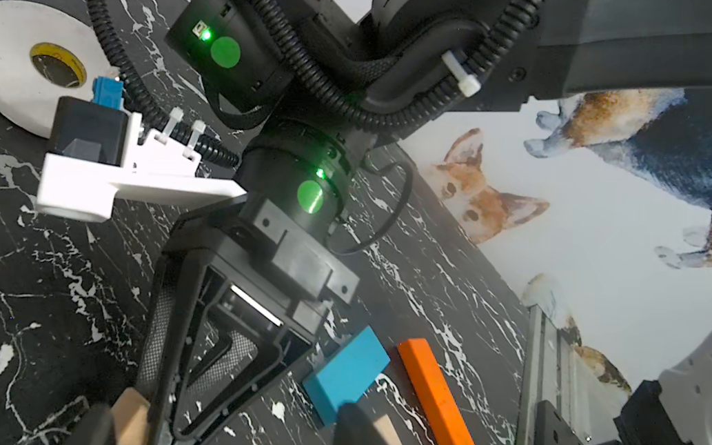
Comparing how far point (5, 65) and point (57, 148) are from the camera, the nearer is point (57, 148).
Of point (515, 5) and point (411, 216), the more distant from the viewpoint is point (411, 216).
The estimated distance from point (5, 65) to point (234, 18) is 171 mm.
